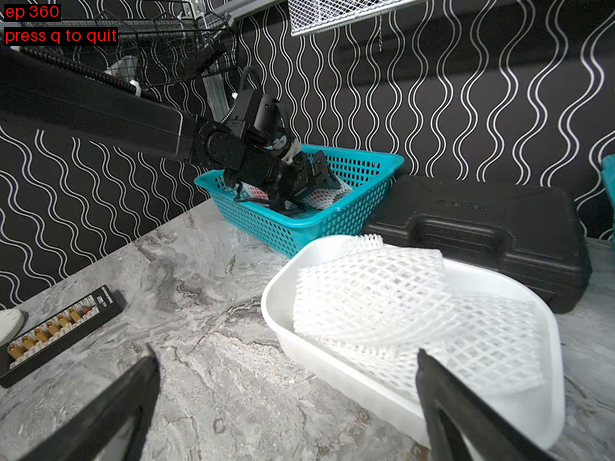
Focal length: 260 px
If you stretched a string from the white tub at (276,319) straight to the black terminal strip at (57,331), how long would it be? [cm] approx 32.2 cm
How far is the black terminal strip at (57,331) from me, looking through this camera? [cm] It's roughly 33.7 cm from the lens.
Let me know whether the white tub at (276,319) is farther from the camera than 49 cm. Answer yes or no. no
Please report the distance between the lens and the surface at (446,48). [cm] Estimated at 41.8 cm.
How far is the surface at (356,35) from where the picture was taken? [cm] 48.1 cm, roughly.
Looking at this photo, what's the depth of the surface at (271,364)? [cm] Around 28.9 cm.
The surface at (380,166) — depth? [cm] Depth: 48.3 cm.
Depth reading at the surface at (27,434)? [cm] Roughly 25.0 cm.
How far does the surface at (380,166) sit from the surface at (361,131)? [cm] 11.4 cm or so.
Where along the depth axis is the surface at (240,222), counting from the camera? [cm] It's about 50.6 cm away.
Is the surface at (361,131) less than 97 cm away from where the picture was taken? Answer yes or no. yes
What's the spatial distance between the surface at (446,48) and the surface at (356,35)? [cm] Best guess: 15.9 cm.
